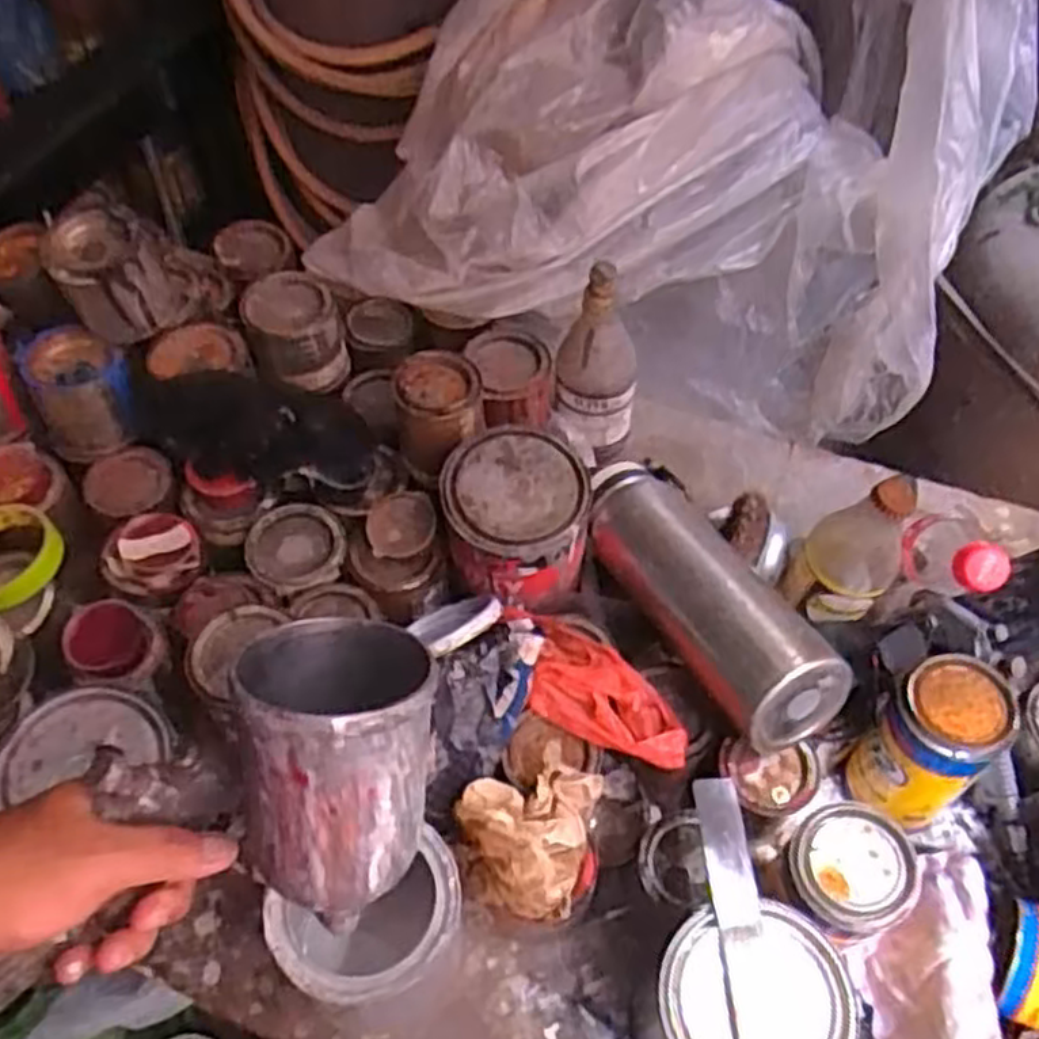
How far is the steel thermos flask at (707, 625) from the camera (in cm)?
67.7
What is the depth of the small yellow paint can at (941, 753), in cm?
63.9
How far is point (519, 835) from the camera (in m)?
0.555
